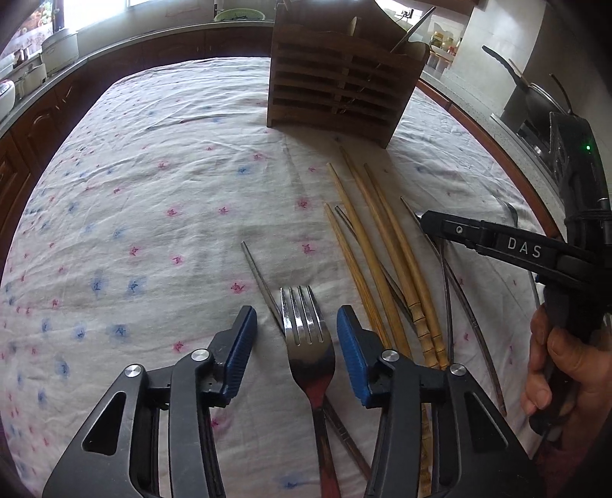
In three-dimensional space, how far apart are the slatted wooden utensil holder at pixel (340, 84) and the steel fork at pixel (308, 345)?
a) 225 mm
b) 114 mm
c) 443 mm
a) 225 mm
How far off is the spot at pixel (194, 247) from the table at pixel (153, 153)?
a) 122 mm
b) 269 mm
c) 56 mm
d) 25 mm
a) 122 mm
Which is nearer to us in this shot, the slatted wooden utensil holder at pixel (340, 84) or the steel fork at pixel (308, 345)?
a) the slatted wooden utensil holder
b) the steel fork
b) the steel fork
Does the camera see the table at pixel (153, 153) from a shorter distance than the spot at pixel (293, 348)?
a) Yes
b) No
b) No
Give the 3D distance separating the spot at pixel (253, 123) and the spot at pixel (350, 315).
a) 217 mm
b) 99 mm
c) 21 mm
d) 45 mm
a) 217 mm
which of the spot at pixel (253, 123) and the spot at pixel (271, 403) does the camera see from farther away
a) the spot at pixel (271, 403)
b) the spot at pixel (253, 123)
b) the spot at pixel (253, 123)
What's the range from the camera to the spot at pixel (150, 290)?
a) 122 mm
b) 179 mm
a) 122 mm
